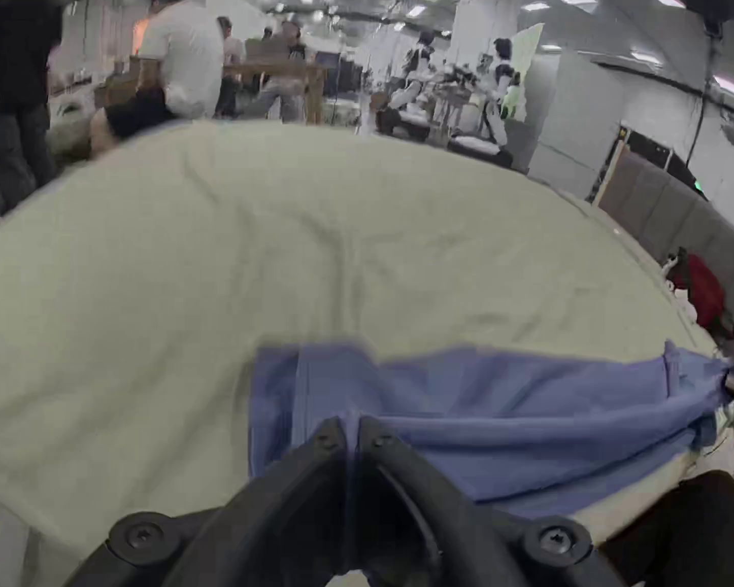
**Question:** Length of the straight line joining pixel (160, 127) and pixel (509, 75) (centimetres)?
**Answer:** about 293.1 centimeters

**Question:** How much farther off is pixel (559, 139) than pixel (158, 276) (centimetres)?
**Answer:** about 223.0 centimeters

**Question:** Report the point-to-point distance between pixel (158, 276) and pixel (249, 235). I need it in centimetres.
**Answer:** about 12.2 centimeters

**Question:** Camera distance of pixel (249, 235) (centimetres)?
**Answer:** about 33.1 centimeters

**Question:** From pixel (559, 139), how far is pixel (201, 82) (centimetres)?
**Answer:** about 336.2 centimeters

